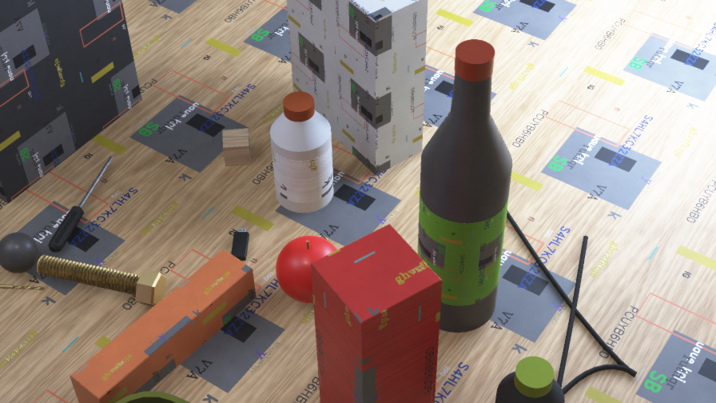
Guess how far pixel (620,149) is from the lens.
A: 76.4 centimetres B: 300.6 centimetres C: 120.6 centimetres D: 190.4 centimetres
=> C: 120.6 centimetres
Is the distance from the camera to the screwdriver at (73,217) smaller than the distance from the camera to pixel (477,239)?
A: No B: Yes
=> A: No
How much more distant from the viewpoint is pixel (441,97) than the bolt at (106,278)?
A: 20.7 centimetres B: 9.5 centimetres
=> A: 20.7 centimetres
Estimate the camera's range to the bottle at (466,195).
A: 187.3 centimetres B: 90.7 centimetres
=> B: 90.7 centimetres
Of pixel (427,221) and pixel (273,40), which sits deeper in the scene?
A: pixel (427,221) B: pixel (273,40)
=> B: pixel (273,40)
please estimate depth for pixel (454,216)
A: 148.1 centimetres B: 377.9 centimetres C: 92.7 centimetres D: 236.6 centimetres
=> C: 92.7 centimetres
